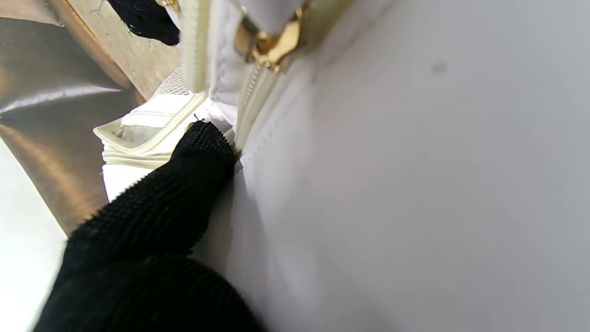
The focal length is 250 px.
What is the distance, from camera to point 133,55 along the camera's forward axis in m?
0.432

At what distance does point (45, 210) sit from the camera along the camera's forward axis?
0.340 metres

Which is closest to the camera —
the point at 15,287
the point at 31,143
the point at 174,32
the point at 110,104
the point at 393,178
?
the point at 393,178

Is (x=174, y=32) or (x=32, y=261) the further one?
(x=32, y=261)

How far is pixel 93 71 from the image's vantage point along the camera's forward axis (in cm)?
49.0

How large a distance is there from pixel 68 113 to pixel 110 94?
0.083 metres

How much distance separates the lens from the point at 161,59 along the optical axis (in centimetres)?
36.1

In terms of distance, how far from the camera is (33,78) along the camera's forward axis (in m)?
0.425

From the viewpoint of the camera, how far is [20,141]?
0.367 m

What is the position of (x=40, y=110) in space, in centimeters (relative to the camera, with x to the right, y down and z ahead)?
(-40.5, -10.3, 40.4)

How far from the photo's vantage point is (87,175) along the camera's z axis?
387mm

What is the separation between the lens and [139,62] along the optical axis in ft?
1.408

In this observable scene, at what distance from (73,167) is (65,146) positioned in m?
0.042

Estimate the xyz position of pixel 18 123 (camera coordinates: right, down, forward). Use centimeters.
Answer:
(-41.5, -7.8, 37.9)

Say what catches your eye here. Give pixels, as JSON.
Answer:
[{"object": "white wall", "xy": [415, 184]}]

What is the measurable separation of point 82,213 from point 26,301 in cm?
11.8

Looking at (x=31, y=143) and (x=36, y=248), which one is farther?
(x=31, y=143)

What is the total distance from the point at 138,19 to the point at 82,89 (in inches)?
15.62
